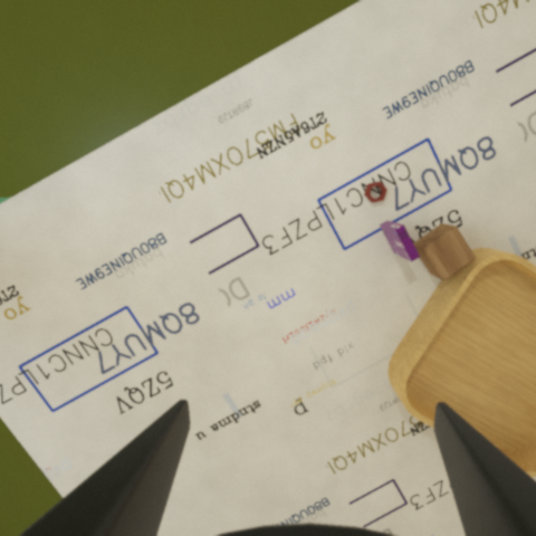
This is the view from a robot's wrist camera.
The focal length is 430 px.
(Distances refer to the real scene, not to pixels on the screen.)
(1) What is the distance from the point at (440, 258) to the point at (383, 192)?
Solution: 8.5 cm
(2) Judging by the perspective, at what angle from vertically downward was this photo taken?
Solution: 10°
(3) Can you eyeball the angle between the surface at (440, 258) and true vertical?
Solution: 90°
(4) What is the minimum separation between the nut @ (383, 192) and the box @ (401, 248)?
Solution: 2.1 cm
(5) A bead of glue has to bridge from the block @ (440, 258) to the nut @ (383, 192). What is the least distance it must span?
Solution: 5.6 cm
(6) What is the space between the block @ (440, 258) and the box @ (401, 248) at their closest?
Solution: 1.1 cm
